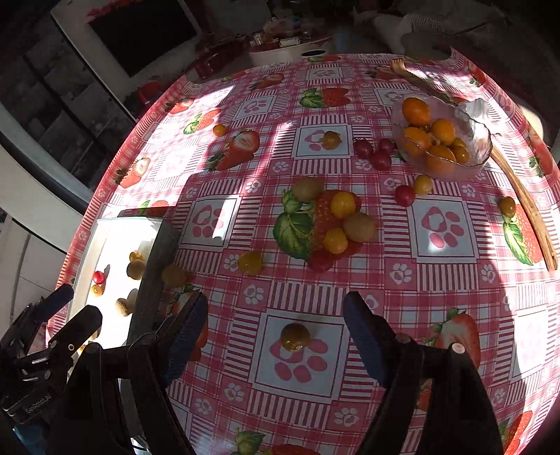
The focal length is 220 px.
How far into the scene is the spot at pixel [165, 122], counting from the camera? 43.0 centimeters.
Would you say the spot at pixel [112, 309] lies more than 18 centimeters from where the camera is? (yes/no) Yes.
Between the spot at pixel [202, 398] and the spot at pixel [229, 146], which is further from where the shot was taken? The spot at pixel [229, 146].
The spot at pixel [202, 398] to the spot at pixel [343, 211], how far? 21.8 centimeters.
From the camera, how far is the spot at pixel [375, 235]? 17.6 centimeters.
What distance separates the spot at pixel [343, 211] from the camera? 18.0 centimeters.
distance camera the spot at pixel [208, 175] 28.3 centimeters.
